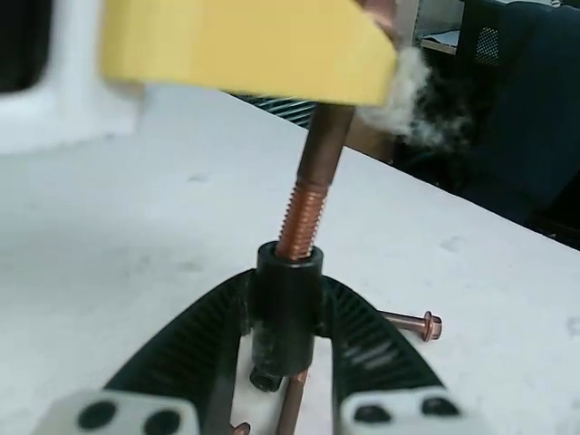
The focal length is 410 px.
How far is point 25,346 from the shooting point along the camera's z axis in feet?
0.723

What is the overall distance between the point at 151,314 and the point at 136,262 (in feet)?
0.149

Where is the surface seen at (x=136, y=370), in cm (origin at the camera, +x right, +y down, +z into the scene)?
(-3.2, 3.4, 8.7)

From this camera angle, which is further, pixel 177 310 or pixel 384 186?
pixel 384 186

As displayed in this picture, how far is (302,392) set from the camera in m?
0.211

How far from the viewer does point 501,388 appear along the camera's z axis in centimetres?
23.3

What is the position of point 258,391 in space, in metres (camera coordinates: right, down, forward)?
(-0.014, 0.094, 0.216)

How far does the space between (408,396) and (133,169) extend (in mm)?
329

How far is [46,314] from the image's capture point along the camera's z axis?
0.237m

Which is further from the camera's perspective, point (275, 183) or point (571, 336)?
point (275, 183)

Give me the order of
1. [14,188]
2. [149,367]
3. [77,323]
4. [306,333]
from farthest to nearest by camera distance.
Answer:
1. [14,188]
2. [77,323]
3. [306,333]
4. [149,367]

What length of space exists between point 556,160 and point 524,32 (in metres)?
0.114

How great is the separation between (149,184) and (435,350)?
252 mm

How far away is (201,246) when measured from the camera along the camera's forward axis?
0.297 metres

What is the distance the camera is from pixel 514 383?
236 mm

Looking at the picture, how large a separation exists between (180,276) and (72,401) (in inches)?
7.87

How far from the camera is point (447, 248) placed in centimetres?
32.5

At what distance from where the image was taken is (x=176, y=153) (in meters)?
0.391

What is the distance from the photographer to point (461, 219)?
1.177 feet

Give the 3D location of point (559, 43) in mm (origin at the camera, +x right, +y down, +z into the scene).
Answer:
(220, -135, 329)

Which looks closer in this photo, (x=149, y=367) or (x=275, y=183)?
(x=149, y=367)

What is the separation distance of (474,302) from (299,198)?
0.219 metres

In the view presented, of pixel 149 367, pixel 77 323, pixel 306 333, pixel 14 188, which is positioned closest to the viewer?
pixel 149 367
